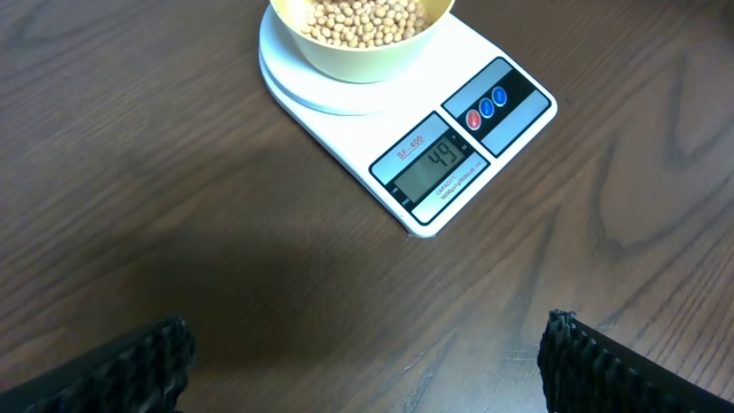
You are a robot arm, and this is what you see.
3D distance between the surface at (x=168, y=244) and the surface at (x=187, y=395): 9.6 cm.
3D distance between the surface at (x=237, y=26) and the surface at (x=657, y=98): 35.4 cm.
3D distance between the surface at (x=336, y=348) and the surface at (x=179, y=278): 11.3 cm.
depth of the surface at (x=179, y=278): 24.2 cm.
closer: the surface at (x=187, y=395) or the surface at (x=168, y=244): The surface at (x=187, y=395).
